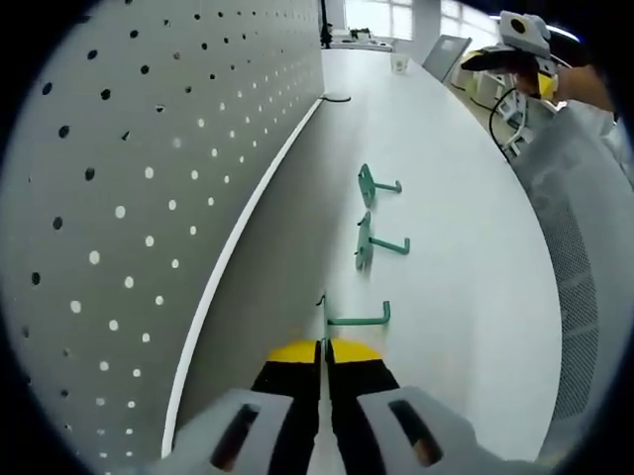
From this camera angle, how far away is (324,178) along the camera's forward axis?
0.211 meters

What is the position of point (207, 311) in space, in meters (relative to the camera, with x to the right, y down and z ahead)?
(-0.089, 0.054, 0.142)

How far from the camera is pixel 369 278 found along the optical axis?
0.150 meters

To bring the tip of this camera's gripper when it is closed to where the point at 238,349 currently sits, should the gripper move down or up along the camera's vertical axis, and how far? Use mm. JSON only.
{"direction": "down", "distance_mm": 25}

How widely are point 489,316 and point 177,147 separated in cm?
24.9

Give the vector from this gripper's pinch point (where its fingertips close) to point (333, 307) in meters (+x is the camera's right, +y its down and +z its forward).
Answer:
(0.012, -0.005, 0.016)

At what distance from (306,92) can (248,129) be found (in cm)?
18.0

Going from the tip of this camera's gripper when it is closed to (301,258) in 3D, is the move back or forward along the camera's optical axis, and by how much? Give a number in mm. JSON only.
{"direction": "forward", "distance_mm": 38}

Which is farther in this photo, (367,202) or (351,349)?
(367,202)

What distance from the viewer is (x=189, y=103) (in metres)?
0.087

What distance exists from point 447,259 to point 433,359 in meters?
0.082

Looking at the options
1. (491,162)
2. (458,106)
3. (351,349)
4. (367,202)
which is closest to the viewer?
(351,349)

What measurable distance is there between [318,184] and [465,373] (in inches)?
8.42

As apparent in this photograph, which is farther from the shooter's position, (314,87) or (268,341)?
(314,87)

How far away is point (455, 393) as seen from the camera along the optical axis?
9.4 cm

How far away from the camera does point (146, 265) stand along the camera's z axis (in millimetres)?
84

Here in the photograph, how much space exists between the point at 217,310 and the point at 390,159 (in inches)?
9.31

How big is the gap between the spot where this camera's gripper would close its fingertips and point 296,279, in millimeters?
40

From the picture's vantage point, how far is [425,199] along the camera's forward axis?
188mm

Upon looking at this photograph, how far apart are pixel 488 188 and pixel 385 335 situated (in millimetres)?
225

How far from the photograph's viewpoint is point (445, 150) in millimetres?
236

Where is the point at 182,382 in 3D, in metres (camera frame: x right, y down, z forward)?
(-0.106, 0.108, 0.107)

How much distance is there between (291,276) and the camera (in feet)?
0.507

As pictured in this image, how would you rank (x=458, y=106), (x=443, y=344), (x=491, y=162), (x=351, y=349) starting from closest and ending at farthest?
(x=351, y=349) < (x=443, y=344) < (x=491, y=162) < (x=458, y=106)

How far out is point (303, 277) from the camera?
0.503 feet

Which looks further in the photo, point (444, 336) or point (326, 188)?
point (326, 188)

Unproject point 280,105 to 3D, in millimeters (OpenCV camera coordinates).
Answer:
(-46, -158, 201)
